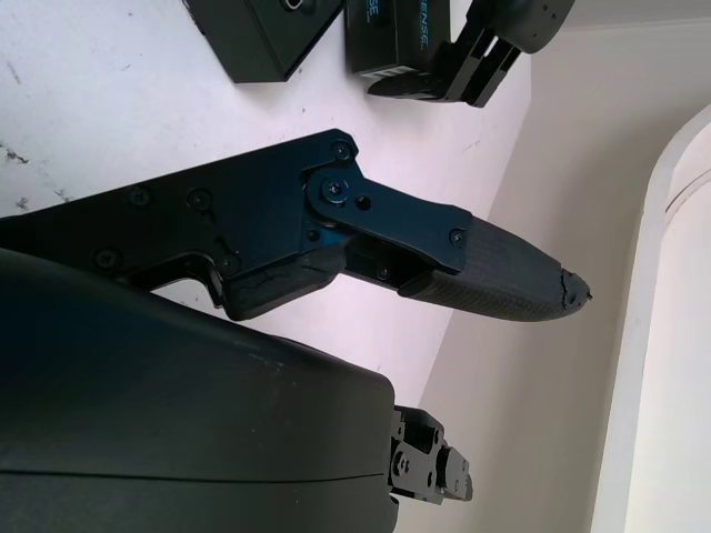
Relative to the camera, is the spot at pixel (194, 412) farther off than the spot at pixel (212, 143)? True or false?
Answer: false
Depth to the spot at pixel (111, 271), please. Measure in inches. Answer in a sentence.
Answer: The spot at pixel (111, 271) sits about 2.8 inches away.
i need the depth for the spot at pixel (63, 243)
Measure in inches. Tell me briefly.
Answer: Close to 2.7 inches.
